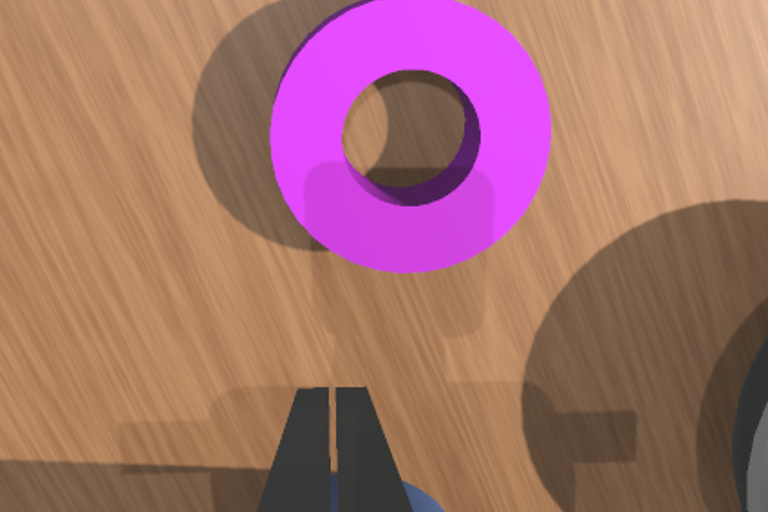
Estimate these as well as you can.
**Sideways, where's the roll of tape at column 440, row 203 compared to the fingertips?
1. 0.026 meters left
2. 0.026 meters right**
2

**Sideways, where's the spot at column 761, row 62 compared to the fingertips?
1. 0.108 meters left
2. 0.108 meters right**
2

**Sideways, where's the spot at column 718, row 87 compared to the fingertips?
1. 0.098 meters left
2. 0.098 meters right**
2

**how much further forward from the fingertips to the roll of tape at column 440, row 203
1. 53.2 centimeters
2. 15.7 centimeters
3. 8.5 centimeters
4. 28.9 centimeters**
3

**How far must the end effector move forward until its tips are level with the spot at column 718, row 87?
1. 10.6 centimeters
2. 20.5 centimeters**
1

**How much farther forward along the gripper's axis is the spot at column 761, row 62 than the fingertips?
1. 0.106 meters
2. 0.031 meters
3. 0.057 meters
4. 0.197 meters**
1

